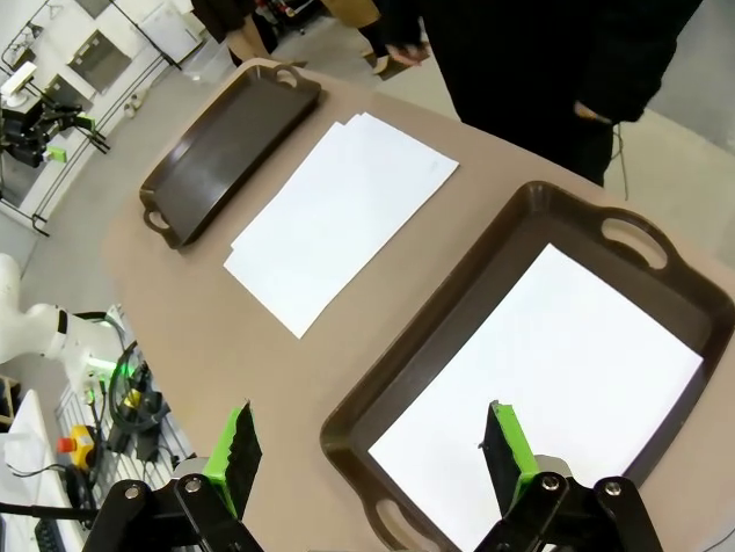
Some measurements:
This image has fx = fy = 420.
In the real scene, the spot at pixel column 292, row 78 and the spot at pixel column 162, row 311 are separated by 20.5 inches, point to point.
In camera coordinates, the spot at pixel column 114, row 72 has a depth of 133.0 inches.
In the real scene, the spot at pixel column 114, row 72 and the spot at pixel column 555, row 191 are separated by 178.4 inches, point to point.
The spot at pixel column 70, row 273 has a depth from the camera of 110.7 inches.
